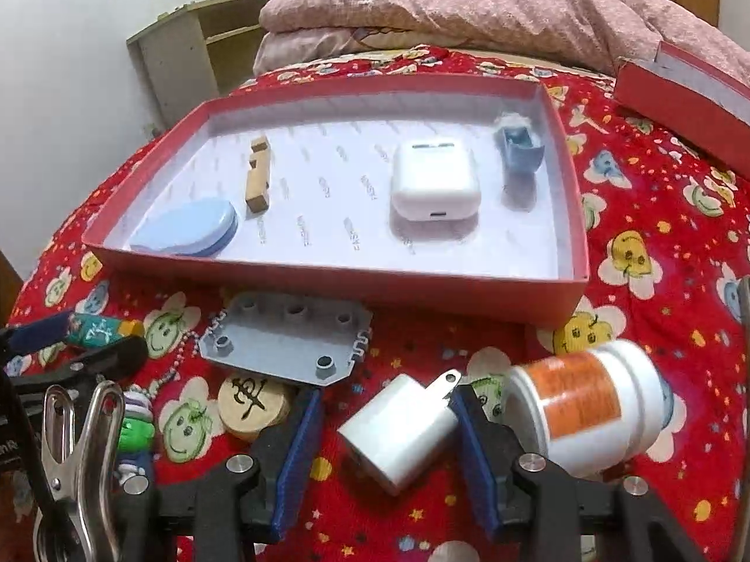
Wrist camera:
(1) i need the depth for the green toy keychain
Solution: The green toy keychain sits about 11.7 centimeters away.
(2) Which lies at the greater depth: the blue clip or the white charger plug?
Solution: The farther one is the blue clip.
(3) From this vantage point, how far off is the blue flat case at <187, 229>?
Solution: The depth is 17.9 centimeters.
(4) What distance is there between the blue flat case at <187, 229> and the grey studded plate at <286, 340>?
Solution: 10.3 centimeters
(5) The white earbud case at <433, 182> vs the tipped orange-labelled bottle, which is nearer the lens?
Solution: The tipped orange-labelled bottle.
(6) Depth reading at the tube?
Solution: That's 15.5 centimeters.
